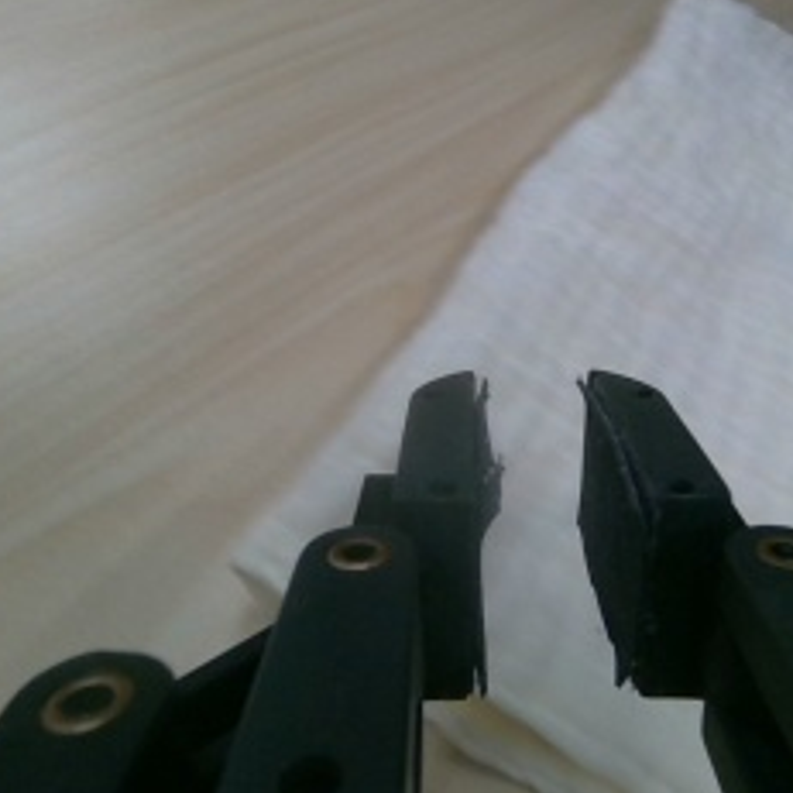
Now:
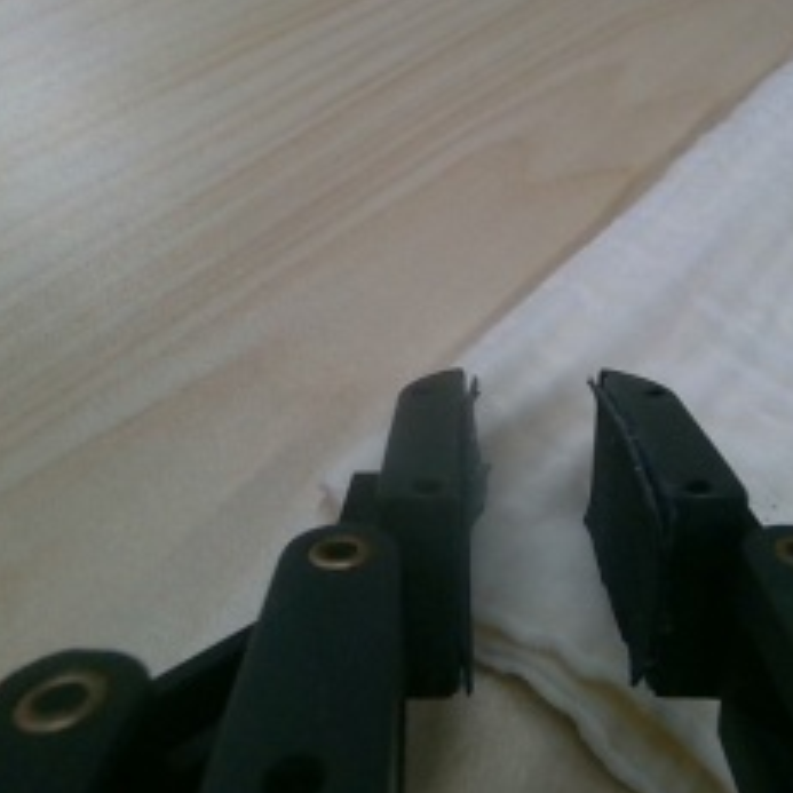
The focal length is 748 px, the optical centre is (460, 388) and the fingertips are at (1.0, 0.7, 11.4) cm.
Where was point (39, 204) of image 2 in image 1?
[22, 325]
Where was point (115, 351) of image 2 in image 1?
[49, 470]
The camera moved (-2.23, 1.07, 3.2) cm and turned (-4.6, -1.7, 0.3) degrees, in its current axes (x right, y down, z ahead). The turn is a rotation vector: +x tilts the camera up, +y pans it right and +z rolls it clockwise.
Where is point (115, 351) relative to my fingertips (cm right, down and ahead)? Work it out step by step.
Same point in image 1: (49, 470)
Lens distortion: small
Without the rotation = (49, 470) rotated by (4.6, 1.7, -0.3) degrees = (80, 411)
Parallax in y = 411 - 351 = 60 px
Pixels from centre = 411 - 388 = 23 px
Depth = (focal length * move down - pixels from centre * move ahead) / parallax = (748 * 1.07 - 23 * 3.2) / 60 = (800.36 - 73.6) / 60 = 726.76 / 60 = 12.1 cm
Right of the camera = (x - centre x) * depth / focal length = (115 - 460) * 12.1 / 748 = -5.6 cm
Down from the camera = (y - centre y) * depth / focal length = (351 - 388) * 12.1 / 748 = -0.6 cm
From the fingertips = (right, down, depth) - fingertips = (-5.6, -0.6, 12.1) - (1.0, 0.7, 11.4) = (-6.6, -1.3, 0.7) cm
Would the fingertips close on that exact spot? no
